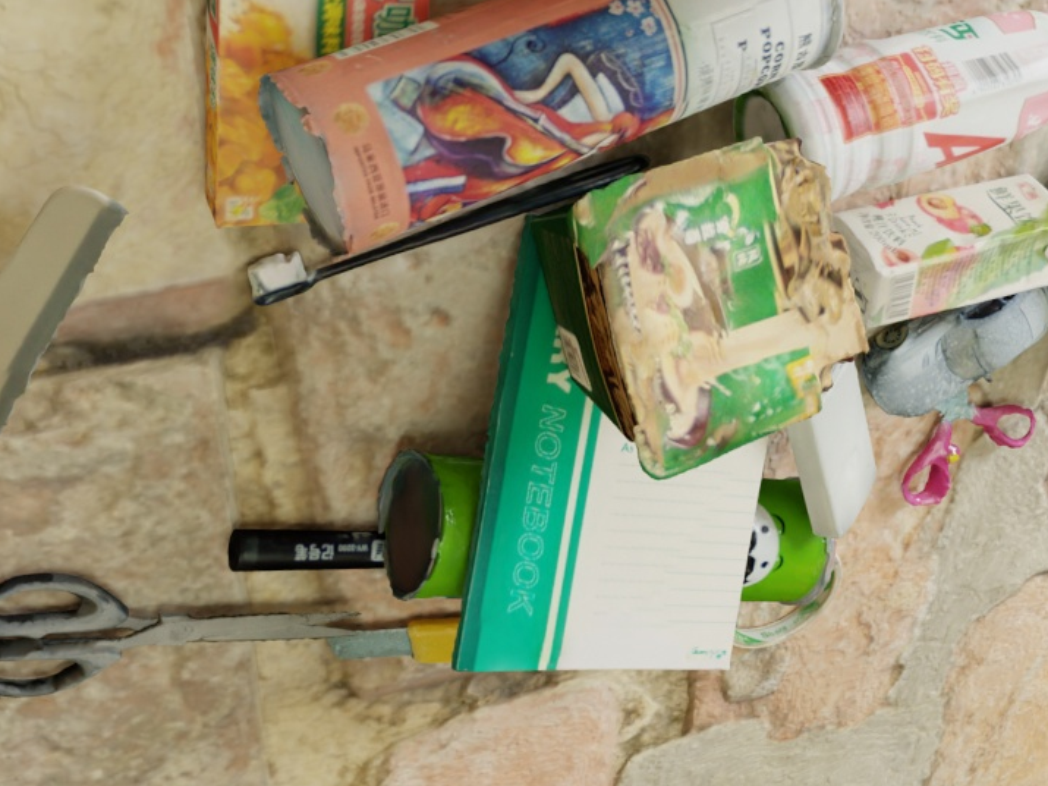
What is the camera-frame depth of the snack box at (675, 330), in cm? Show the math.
Edge pixels: (562, 351), (850, 267)
True size parallel to the image plane ~ 12.7 cm
Size in the image = sqrt((850 - 562)**2 + (351 - 267)**2) = 300 px
Focal length ~ 1340 px
Depth = focal length * true size / size in the image = 1340 * 12.7 / 300 = 56.7 cm
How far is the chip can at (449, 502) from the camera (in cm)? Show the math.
Edge pixels: (379, 528), (829, 542)
True size parallel to the image plane ~ 23.0 cm
Size in the image = sqrt((829 - 379)**2 + (542 - 528)**2) = 450 px
Depth = focal length * true size / size in the image = 1340 * 23.0 / 450 = 68.5 cm
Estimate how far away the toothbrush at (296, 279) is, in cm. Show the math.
Edge pixels: (249, 287), (645, 155)
True size parallel to the image plane ~ 17.9 cm
Size in the image = sqrt((645 - 249)**2 + (287 - 155)**2) = 417 px
Depth = focal length * true size / size in the image = 1340 * 17.9 / 417 = 57.5 cm
